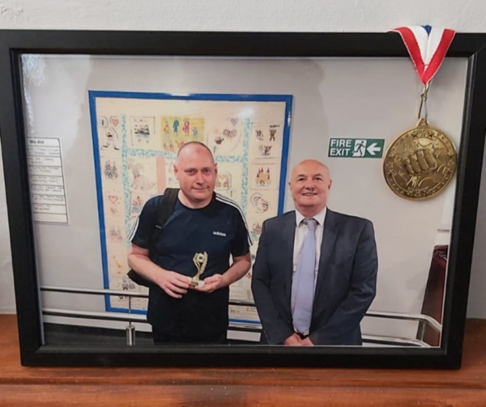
Distance of the red white and blue ribbon at 426,48 from the lens? Measure in meters.
Answer: 0.513
The photo inside frame at 254,158 — real length? Measure in meters.
Answer: 0.283
Ignore everything else; how wide is the gold medal at 419,162? Measure in meters.
Answer: 0.051
What is the distance between the camera and the gold medal at 419,162? Measure in meters.
Answer: 0.529
